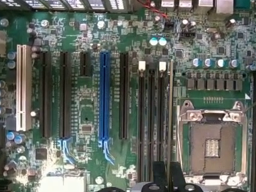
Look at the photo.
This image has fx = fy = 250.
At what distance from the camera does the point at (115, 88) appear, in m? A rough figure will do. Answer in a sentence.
The estimated depth of the point at (115, 88) from the camera is 0.26 metres.

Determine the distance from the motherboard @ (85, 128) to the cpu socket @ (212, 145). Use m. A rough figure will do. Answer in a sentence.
Taking depth into account, the motherboard @ (85, 128) and the cpu socket @ (212, 145) are 0.14 metres apart.

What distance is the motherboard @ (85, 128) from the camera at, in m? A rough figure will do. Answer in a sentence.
The motherboard @ (85, 128) appears at a camera distance of 0.27 metres.

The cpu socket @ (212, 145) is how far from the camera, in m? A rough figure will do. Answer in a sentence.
The range from the camera to the cpu socket @ (212, 145) is 0.26 metres.

